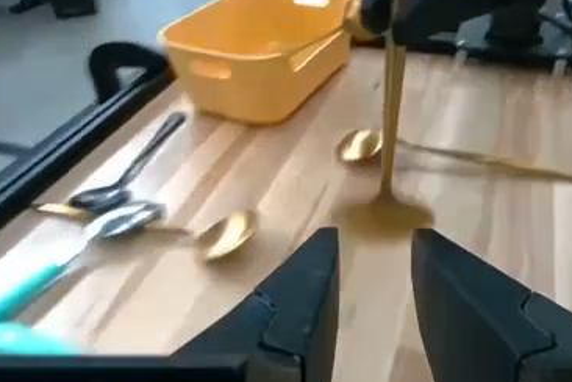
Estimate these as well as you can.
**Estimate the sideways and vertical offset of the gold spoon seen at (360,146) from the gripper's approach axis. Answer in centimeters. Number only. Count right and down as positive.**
1.2, 8.7

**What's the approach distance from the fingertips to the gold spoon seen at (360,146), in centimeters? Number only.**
34.3

